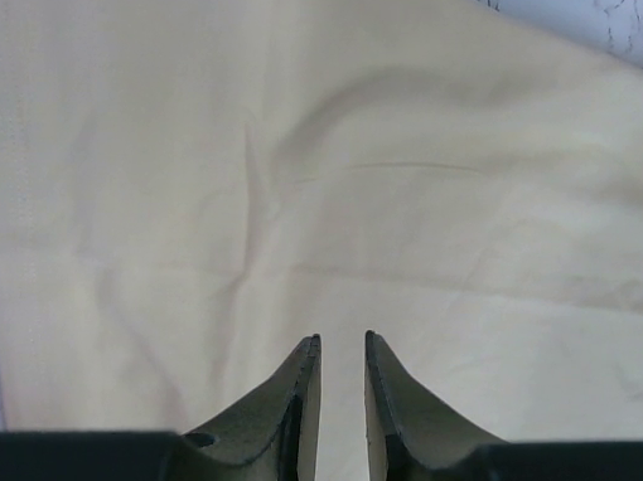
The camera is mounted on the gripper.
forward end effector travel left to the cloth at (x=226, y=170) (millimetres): 96
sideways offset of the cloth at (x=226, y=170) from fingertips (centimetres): 5.1 to the left
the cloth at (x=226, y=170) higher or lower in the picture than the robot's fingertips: higher
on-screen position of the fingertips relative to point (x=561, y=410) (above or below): above
